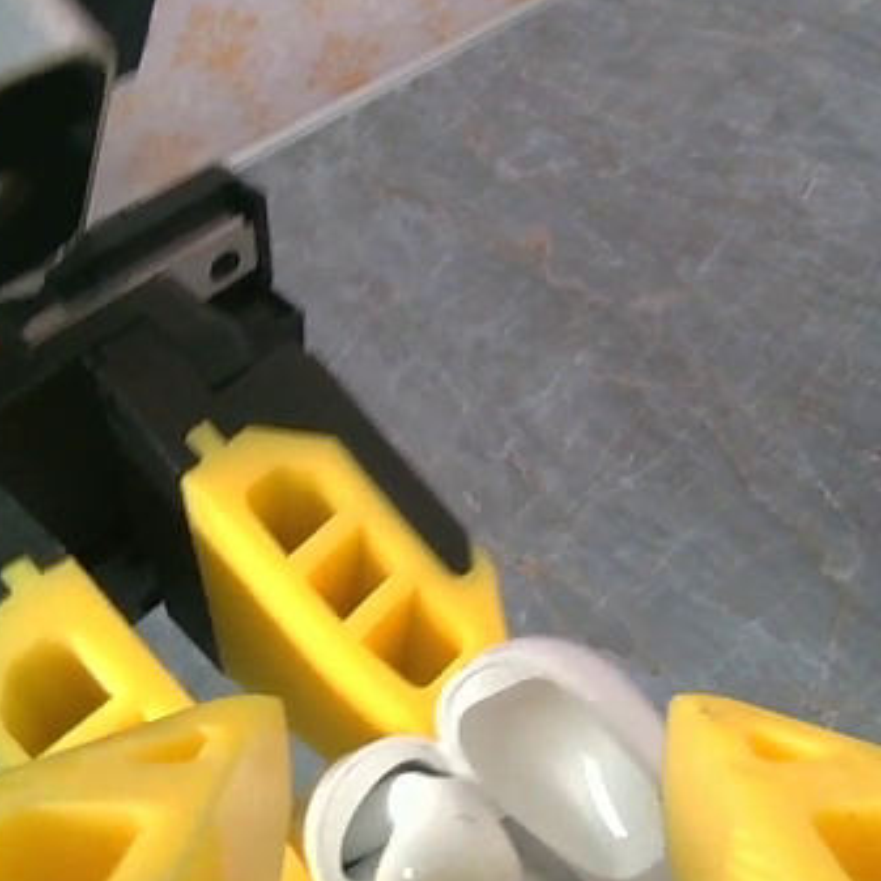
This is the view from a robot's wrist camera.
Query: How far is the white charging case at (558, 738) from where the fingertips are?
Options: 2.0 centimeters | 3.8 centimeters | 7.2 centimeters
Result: 2.0 centimeters
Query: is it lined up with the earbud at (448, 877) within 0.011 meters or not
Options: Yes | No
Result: No
